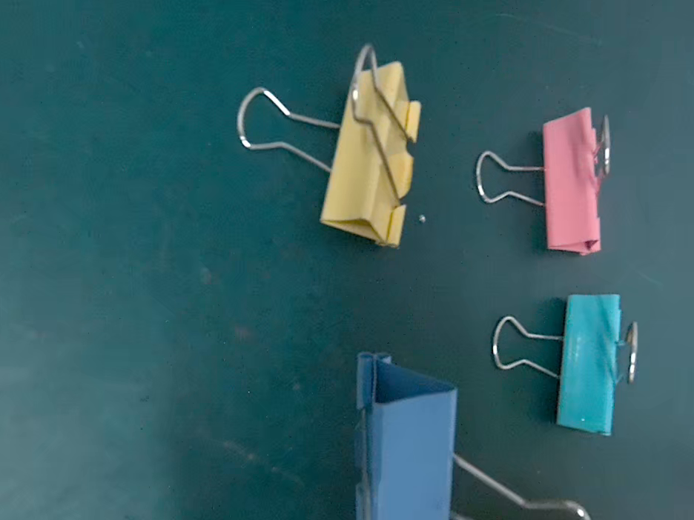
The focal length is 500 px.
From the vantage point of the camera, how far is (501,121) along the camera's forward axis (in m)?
0.222

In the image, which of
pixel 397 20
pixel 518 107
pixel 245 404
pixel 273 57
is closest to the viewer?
pixel 245 404

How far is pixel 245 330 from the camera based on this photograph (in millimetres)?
160

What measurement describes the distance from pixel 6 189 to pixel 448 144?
152mm

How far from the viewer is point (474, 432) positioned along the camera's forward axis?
0.191 metres

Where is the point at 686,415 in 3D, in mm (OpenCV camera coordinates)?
(175, 76, 249)

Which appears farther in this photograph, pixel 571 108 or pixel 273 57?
pixel 571 108

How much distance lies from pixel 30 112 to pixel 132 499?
0.347ft

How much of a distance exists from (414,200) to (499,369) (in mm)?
72

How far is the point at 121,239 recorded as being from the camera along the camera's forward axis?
0.489 feet

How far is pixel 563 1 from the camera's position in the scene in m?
0.251

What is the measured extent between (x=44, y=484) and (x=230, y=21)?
0.144 m

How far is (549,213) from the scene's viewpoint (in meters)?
0.218

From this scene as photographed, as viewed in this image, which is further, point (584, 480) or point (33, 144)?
point (584, 480)

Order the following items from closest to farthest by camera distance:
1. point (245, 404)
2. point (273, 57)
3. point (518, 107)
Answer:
1. point (245, 404)
2. point (273, 57)
3. point (518, 107)

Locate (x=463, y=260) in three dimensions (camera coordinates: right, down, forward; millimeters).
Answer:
(47, 1, 201)

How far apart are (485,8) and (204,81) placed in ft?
0.429

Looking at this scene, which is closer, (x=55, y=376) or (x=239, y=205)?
(x=55, y=376)

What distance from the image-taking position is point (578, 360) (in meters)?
0.205

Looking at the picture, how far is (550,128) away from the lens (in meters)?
0.224

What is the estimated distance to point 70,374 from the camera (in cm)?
13.7

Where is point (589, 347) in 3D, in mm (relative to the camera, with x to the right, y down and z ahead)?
(101, 35, 204)

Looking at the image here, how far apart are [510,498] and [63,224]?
0.183 m
